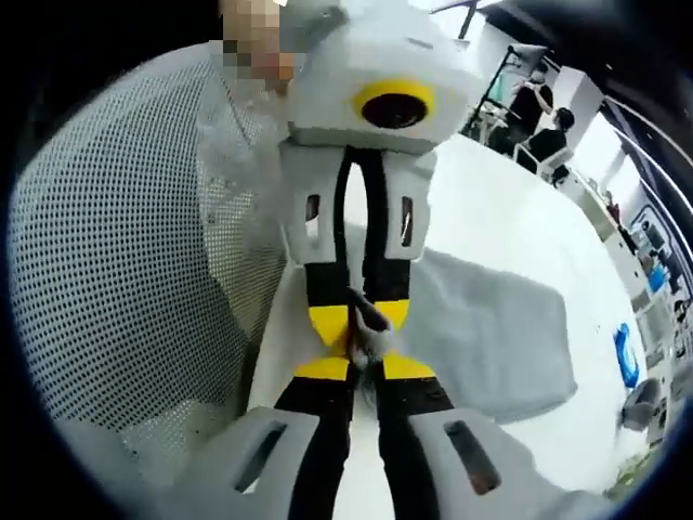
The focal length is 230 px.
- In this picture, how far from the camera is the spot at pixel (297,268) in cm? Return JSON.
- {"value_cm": 21.2}
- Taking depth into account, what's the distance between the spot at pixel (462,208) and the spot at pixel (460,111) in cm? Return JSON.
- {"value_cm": 31.2}
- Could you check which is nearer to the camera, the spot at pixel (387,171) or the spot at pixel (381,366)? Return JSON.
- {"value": "spot at pixel (381,366)"}
